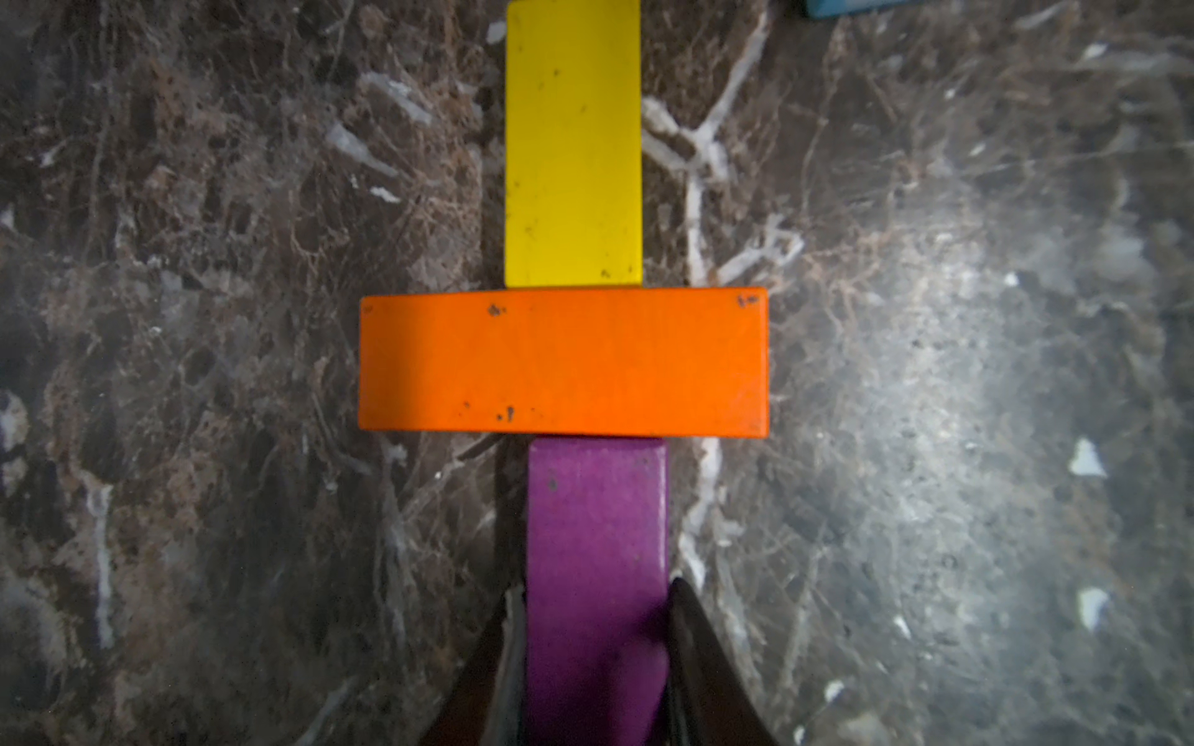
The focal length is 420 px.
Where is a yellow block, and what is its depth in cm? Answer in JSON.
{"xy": [574, 141], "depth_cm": 9.0}
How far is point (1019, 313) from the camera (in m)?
0.09
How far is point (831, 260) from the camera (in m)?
0.10
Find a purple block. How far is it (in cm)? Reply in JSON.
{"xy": [599, 480], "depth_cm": 8.7}
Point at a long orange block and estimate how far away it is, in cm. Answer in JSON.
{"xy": [627, 361], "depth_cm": 8.7}
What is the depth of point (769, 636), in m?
0.10
